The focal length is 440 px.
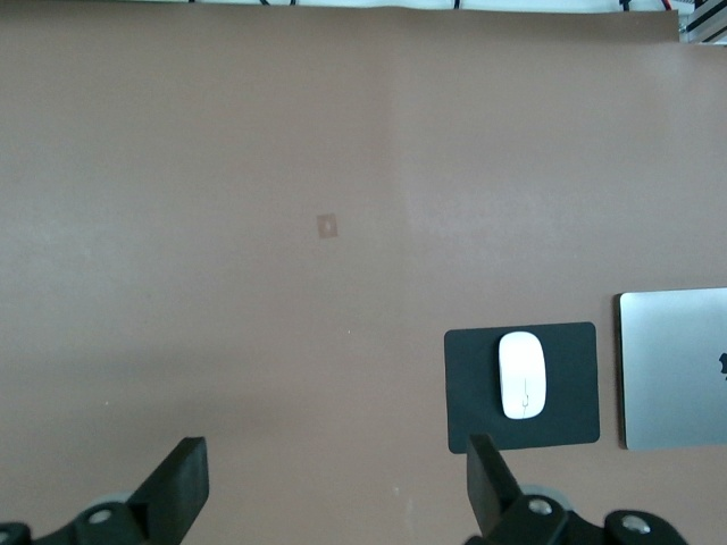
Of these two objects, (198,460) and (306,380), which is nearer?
(198,460)

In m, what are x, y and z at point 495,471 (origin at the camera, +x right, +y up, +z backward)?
(0.036, -0.054, -0.121)

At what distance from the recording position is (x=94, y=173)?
0.534m

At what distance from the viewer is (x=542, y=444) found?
0.580 meters

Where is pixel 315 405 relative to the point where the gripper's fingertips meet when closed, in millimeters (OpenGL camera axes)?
(-55, -100, -392)

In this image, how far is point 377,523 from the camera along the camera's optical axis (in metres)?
0.562

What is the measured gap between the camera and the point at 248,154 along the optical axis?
0.549m

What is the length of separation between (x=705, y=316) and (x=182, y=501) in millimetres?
693

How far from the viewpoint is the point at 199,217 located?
0.544 meters

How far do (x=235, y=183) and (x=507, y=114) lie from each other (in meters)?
0.362

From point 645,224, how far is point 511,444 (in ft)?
1.140

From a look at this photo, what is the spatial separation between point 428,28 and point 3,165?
1.810ft

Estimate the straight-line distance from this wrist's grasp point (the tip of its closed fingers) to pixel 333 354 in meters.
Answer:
0.397

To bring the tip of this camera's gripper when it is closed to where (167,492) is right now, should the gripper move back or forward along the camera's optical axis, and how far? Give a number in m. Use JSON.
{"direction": "back", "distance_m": 0.044}

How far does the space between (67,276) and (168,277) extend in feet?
0.395

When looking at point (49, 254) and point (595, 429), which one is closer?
point (49, 254)

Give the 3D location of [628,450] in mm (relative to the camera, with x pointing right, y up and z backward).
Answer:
(354, -234, -589)

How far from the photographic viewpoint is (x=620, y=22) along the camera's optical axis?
0.588 meters

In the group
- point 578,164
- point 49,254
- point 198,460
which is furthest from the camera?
point 578,164

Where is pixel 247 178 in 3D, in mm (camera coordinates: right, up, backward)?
(-150, 123, -549)

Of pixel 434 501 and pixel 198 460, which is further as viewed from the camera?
pixel 434 501

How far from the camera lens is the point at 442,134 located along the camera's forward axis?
569 millimetres

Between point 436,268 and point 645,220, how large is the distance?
29.6 cm

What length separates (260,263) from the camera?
55.1cm

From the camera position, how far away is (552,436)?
58.1cm

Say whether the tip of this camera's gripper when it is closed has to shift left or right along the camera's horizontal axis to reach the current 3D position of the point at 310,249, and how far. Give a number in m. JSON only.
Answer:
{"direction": "left", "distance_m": 0.061}

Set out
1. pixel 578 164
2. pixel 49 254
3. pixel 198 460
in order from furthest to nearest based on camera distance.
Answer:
pixel 578 164 → pixel 49 254 → pixel 198 460
